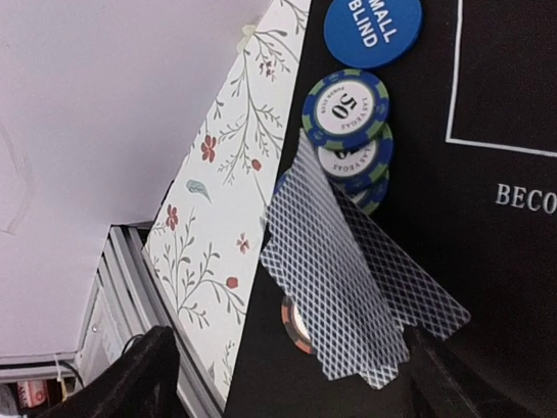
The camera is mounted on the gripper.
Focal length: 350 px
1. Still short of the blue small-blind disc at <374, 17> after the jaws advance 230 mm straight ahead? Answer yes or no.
no
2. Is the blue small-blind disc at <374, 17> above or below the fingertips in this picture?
above
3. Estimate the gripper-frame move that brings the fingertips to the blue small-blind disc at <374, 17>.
right by 1.5 in, up by 3.4 in and forward by 3.8 in
